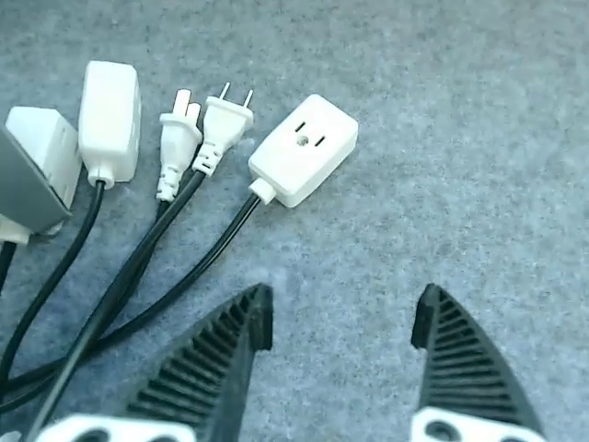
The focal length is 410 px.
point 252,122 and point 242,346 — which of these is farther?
point 252,122

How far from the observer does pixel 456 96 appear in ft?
0.740

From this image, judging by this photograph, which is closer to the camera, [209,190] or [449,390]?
[449,390]

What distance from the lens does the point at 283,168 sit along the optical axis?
0.584 feet

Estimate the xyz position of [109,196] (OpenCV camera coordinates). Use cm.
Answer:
(-8.9, -1.1, 19.1)

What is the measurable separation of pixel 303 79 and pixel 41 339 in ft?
0.562

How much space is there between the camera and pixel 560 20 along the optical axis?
25.3cm

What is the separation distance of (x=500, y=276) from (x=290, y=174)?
0.104m

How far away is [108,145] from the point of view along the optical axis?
171 mm

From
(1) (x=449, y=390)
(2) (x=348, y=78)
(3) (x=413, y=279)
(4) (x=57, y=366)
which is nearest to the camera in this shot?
(1) (x=449, y=390)

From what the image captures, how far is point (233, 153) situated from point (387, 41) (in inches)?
4.48

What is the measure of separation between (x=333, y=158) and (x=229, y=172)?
51mm

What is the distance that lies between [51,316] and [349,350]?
4.76 inches

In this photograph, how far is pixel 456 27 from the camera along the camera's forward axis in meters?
0.246

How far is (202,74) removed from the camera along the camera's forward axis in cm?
22.3

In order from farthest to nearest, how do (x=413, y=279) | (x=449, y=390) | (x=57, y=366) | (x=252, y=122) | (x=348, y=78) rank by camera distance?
(x=348, y=78), (x=252, y=122), (x=413, y=279), (x=57, y=366), (x=449, y=390)

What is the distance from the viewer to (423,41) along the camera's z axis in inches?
9.45

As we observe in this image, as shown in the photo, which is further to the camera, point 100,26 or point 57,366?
point 100,26

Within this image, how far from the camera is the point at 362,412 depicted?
0.525ft

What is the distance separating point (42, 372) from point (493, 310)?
0.596ft

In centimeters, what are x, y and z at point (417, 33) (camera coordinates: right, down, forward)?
(6.5, -10.9, 24.2)

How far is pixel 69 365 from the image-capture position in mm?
147

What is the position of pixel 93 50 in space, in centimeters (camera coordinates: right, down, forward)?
(-11.5, -9.3, 22.6)
